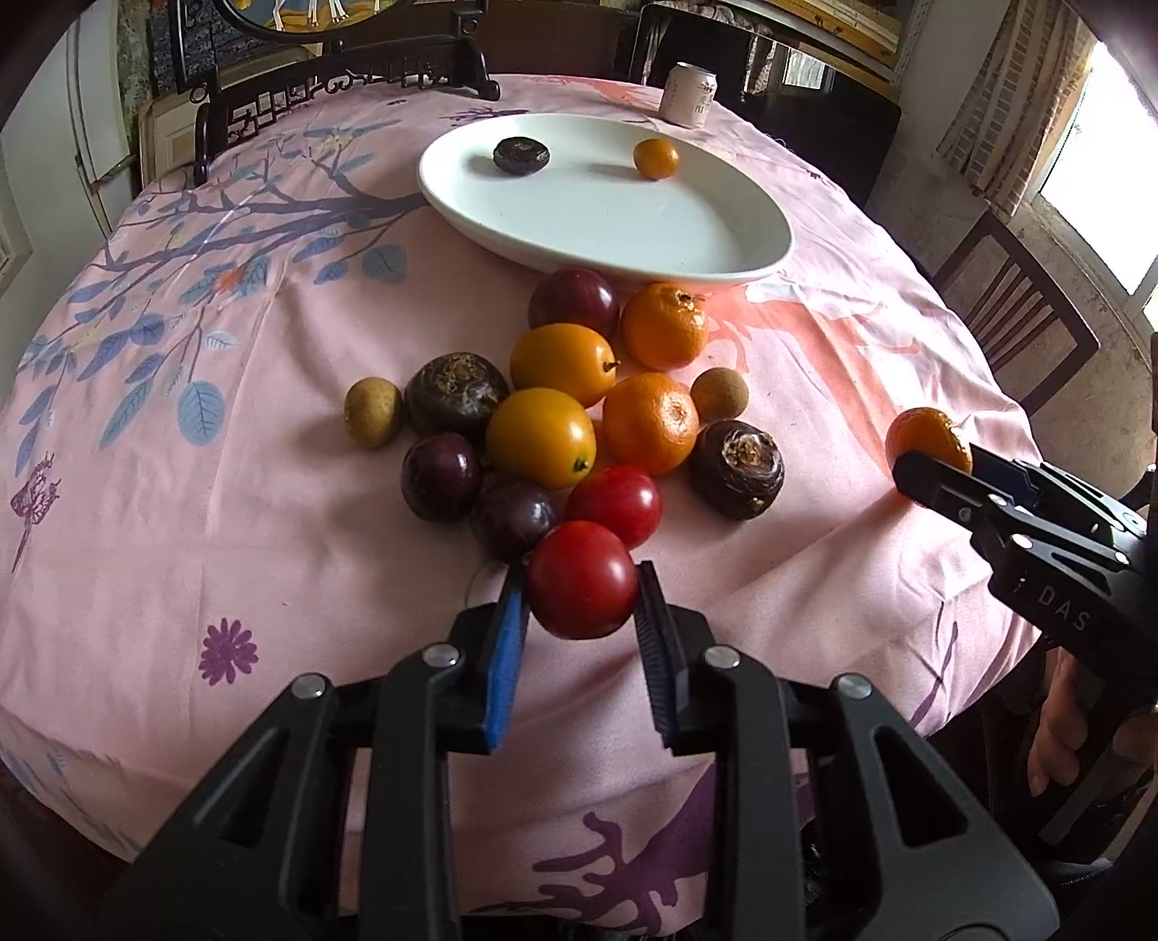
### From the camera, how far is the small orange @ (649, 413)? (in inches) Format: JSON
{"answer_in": 6.0}

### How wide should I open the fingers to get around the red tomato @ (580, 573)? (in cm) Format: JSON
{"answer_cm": 2.7}

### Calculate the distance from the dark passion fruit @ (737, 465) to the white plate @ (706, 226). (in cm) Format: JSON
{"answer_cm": 20.8}

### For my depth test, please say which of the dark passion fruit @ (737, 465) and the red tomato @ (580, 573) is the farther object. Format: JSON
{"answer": "dark passion fruit"}

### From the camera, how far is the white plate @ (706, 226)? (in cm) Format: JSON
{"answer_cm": 27.7}

